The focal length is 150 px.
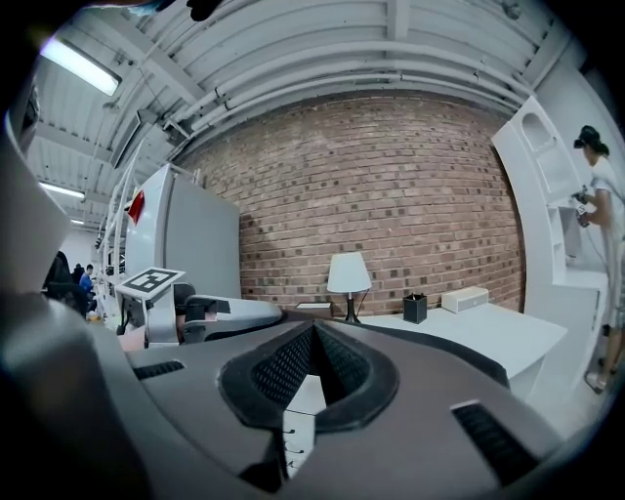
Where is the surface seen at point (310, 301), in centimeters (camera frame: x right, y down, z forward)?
(-2.0, 33.1, 88.2)

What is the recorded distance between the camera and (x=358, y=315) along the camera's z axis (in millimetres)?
808

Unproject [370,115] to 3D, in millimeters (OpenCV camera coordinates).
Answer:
(448, -1035, 884)

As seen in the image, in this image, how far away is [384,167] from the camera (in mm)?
839

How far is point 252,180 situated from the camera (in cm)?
105.7

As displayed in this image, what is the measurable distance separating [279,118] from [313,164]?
26.63 inches

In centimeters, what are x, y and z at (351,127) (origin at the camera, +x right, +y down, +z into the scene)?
(28.3, -90.5, 91.2)

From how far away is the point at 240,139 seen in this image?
3.776ft

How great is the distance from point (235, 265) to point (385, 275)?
93.1cm

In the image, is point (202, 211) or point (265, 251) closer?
point (202, 211)

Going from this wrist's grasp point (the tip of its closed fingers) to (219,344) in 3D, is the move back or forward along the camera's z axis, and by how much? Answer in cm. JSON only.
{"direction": "back", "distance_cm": 4.4}

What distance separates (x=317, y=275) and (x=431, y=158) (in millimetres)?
1114

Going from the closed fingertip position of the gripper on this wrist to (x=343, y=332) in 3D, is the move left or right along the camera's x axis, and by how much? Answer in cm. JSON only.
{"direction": "right", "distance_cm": 2.6}

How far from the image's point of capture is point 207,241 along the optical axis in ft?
2.251

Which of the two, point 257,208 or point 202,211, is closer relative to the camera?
point 202,211

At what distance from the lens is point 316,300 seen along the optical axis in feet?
2.867

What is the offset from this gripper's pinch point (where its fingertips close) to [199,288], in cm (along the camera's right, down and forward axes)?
(-55.3, 14.8, 50.4)

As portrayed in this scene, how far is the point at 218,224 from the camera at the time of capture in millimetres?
768

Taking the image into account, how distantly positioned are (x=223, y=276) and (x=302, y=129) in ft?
4.022

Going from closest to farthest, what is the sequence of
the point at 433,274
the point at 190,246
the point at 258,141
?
the point at 190,246, the point at 433,274, the point at 258,141

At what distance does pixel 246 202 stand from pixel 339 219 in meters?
0.711

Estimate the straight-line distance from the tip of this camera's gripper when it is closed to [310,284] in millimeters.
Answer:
804

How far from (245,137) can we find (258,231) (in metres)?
0.982

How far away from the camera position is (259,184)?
1.038m

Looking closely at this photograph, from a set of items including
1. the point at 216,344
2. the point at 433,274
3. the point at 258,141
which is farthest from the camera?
the point at 258,141

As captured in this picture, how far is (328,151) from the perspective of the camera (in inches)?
36.73
